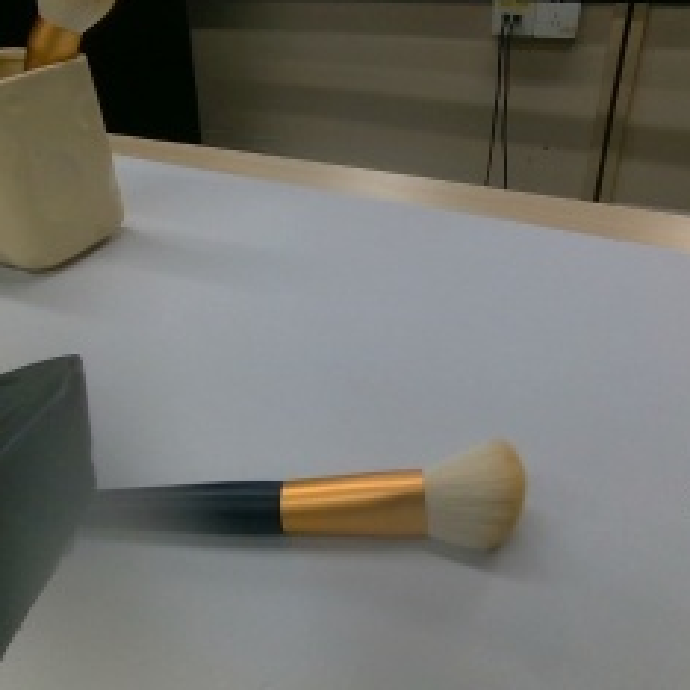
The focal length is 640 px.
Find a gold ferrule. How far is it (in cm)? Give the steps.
Location: (364, 505)
Edges: (281, 502), (423, 502)
Size in pixels = 423 - 281 = 142 px
Real size ≈ 4.5 cm
Depth = focal length * real size / size in pixels = 640 * 4.5 / 142 = 20.3 cm
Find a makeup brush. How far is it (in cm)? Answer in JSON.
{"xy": [449, 502], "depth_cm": 19.6}
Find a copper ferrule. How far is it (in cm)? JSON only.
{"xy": [51, 42], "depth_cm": 34.4}
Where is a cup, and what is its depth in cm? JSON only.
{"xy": [7, 122], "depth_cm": 32.4}
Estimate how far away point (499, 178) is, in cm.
149.6
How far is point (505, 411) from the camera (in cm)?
25.7
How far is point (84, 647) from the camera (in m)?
0.183
